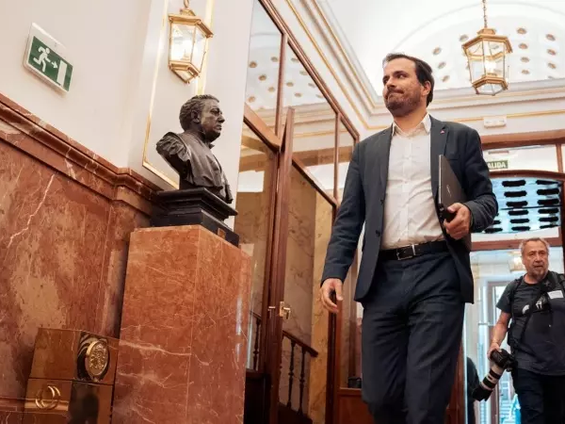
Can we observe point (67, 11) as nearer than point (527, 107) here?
Yes

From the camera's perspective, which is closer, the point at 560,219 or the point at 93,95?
the point at 93,95

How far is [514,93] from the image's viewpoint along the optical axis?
700 centimetres

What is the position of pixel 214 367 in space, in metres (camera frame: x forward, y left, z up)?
(2.58, 0.28, -0.63)

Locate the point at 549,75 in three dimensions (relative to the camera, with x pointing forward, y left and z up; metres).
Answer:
(7.70, -3.13, 1.60)

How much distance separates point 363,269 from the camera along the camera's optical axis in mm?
2112

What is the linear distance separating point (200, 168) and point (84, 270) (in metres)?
0.68

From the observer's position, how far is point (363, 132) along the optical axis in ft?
24.3

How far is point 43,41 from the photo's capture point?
2.47 metres

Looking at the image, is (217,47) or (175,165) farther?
(217,47)

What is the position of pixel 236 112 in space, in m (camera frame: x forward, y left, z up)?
(3.89, 0.28, 0.60)

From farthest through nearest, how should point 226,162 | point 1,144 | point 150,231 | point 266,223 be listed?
point 266,223 > point 226,162 > point 150,231 > point 1,144

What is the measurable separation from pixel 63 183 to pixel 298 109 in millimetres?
3386

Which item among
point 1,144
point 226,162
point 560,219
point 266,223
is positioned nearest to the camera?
point 1,144

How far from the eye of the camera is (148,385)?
242 centimetres

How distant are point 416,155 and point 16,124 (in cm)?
141

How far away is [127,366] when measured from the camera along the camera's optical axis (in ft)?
8.16

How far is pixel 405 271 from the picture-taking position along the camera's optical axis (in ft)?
6.65

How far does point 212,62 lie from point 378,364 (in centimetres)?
227

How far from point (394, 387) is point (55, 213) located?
4.57 feet

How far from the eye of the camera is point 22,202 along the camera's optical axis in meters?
2.25

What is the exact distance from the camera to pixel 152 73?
3.06 metres

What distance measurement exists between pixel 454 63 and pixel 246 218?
417 cm
